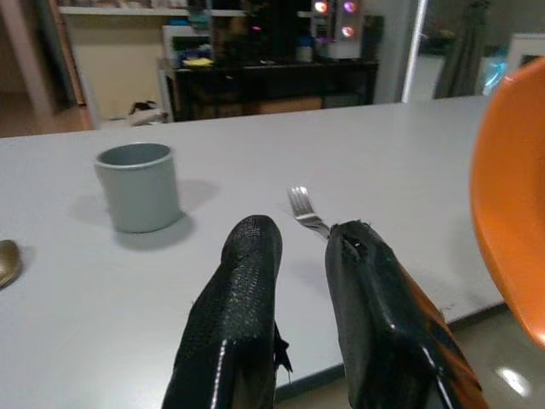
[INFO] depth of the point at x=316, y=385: 22.6 centimeters
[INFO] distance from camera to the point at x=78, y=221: 40.1 centimeters
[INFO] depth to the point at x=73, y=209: 42.6 centimeters
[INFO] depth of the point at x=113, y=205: 36.4 centimeters
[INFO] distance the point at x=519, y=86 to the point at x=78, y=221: 42.7 centimeters
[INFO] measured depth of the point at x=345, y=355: 7.7 centimeters
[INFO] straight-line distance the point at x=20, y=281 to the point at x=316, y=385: 27.5 centimeters
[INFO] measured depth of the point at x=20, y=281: 31.2 centimeters
